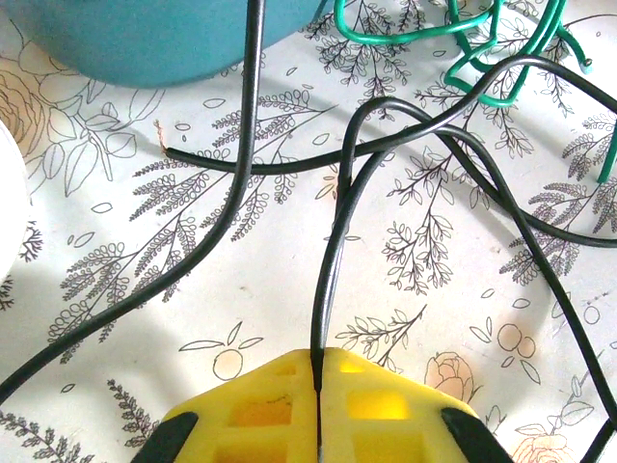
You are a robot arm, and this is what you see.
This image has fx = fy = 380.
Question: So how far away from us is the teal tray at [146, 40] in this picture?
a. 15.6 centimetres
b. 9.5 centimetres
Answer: b

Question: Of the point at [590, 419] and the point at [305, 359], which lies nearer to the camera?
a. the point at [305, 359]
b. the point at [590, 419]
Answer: a

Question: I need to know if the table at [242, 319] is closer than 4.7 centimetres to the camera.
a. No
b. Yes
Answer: a

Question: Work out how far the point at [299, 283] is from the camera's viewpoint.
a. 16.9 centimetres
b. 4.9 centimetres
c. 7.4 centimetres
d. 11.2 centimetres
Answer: d

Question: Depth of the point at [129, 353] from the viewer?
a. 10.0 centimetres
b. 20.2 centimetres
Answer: a

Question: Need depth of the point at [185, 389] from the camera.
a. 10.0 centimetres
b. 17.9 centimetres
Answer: a

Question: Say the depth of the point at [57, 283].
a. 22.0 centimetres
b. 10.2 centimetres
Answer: b

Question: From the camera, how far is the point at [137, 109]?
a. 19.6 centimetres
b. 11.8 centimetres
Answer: b

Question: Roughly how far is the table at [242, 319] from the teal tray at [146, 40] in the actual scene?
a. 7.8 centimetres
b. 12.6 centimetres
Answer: a

